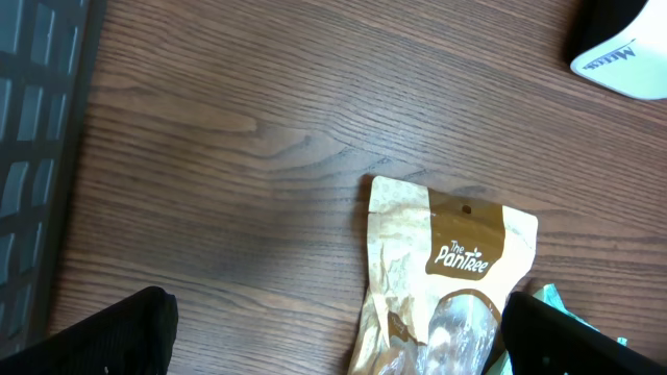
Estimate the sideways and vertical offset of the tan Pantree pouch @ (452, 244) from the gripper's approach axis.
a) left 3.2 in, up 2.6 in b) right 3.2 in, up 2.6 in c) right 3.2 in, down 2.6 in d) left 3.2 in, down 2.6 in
c
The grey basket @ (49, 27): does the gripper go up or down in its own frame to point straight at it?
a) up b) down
a
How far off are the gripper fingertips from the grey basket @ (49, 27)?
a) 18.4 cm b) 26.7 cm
a
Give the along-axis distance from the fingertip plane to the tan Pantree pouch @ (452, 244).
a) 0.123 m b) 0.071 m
a
